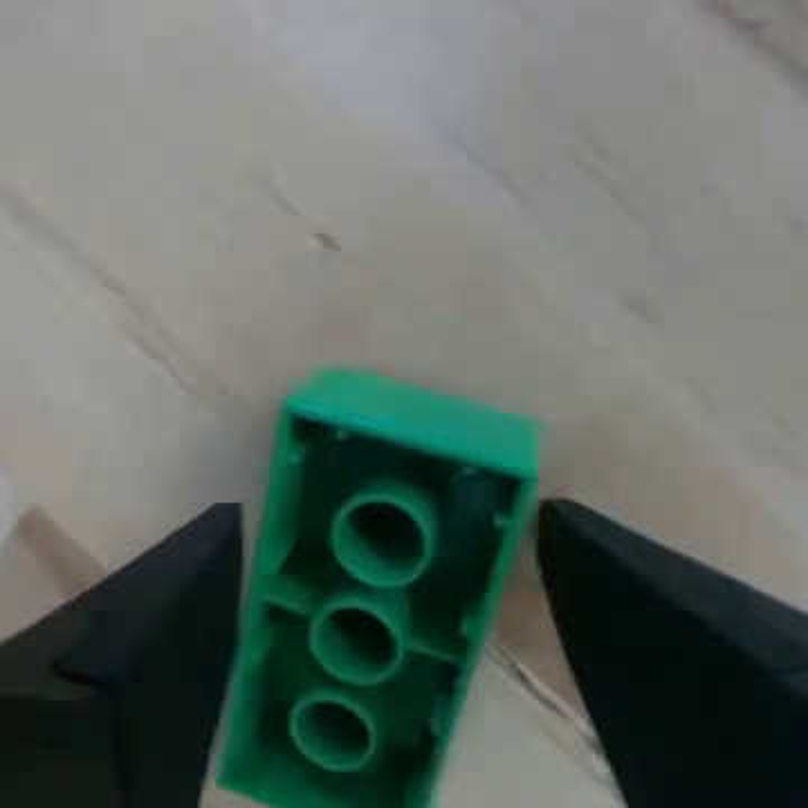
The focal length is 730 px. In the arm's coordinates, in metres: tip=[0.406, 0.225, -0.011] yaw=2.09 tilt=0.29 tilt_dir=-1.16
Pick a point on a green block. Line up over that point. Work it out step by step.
Green block: at (380, 595)
Going straight down, the gripper lands at: (408, 529)
Error right in the image ≈ 0.001 m
Error up in the image ≈ 0.003 m
Image right, in the arm's axes = (cos(yaw), sin(yaw)) = (cos(2.09), sin(2.09)) = (-0.496, 0.868)
Image up, in the arm's axes = (-sin(yaw), cos(yaw)) = (-0.868, -0.496)
Move = error right × image right + error up × image up = 0.001 × (-0.496, 0.868) + 0.003 × (-0.868, -0.496) = (-0.003, -0.001) m
Goal = tip + move = (0.406, 0.225) + (-0.003, -0.001) = (0.403, 0.224) m
Distance to move = √((-0.003)² + (-0.001)²) = 0.003 m
Already lined up (within 0.02 m)? 0.003 < 0.02, so yes
